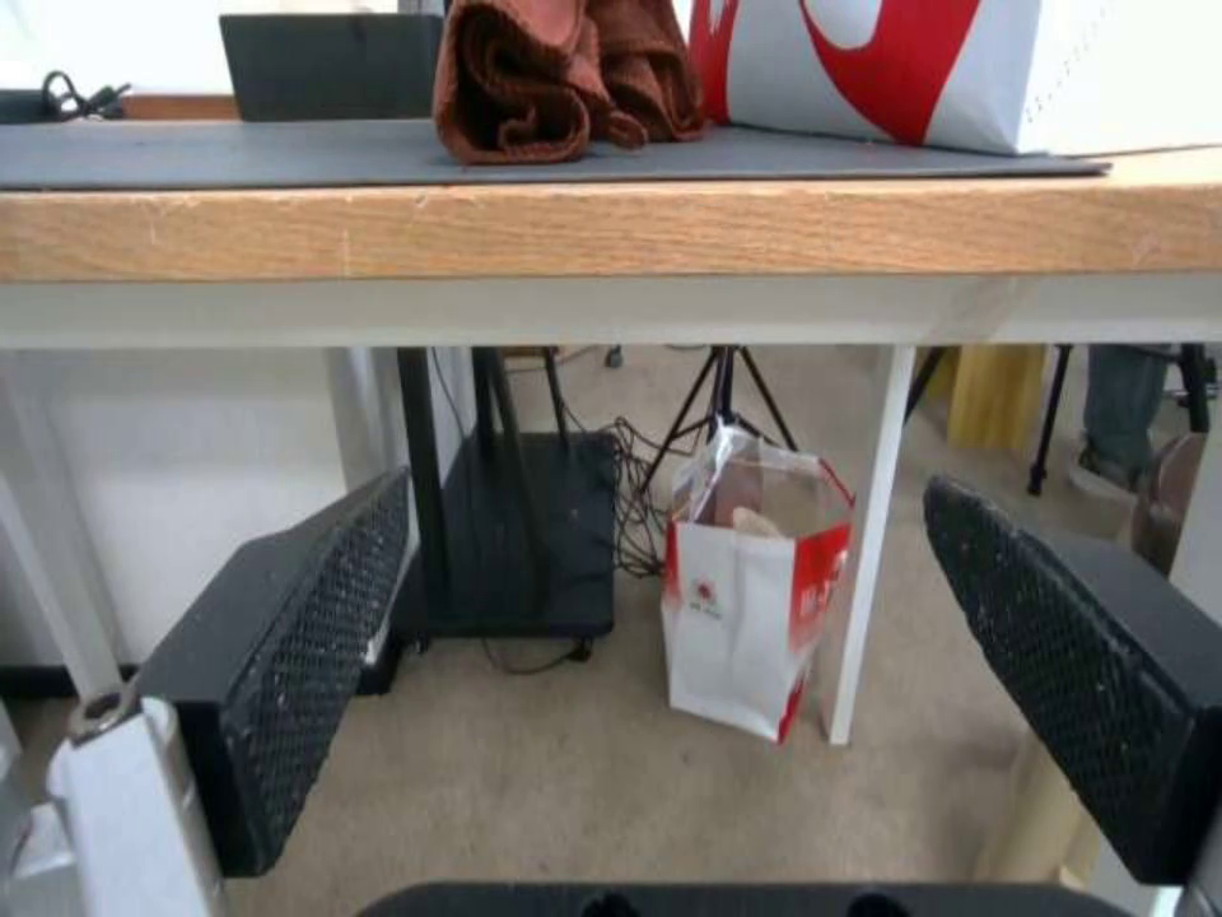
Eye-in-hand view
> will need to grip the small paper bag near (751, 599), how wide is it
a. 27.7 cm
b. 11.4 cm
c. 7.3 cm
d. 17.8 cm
a
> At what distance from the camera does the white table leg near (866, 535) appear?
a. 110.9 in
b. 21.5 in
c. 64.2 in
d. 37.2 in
d
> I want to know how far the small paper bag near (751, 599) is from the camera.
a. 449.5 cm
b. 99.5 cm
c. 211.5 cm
b
